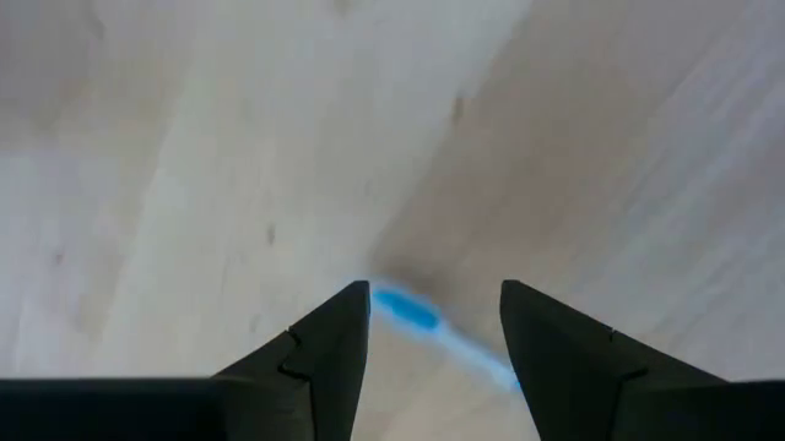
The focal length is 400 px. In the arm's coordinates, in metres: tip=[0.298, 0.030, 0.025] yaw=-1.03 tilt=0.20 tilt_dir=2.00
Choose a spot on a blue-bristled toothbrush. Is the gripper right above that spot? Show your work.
Blue-bristled toothbrush: pixel (415, 316)
Spot straight below the gripper: (443, 249)
Error right in the image ≈ -0.009 m
Error up in the image ≈ -0.026 m
Image right, in the arm's axes = (cos(yaw), sin(yaw)) = (cos(-1.03), sin(-1.03)) = (0.515, -0.857)
Image up, in the arm's axes = (-sin(yaw), cos(yaw)) = (0.857, 0.515)
Move = error right * image right + error up * image up = -0.009 * (0.515, -0.857) + (-0.026) * (0.857, 0.515) = (-0.027, -0.006) m
New position = tip + move = (0.298, 0.030) + (-0.027, -0.006) = (0.271, 0.024) m
Distance to move = sqrt((-0.027)^2 + (-0.006)^2) = 0.028 m
Lined up (within 0.02 m)? 0.028 >= 0.02, so no
